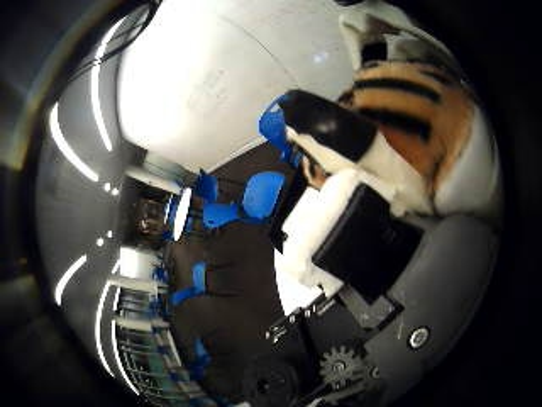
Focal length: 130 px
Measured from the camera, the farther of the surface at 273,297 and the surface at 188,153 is the surface at 188,153.
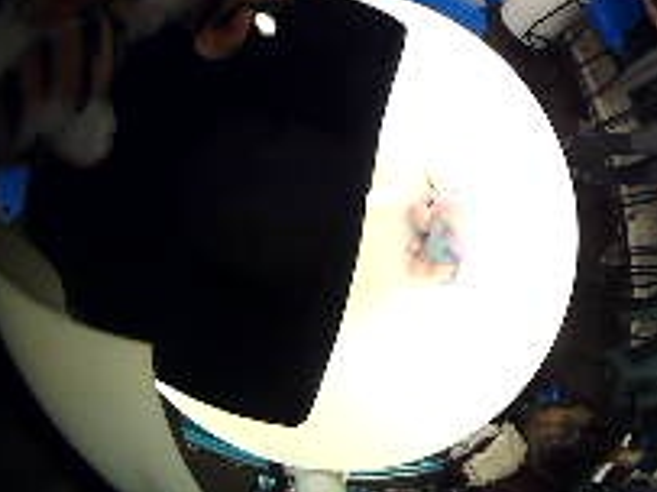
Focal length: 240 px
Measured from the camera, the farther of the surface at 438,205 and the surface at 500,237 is the surface at 500,237.
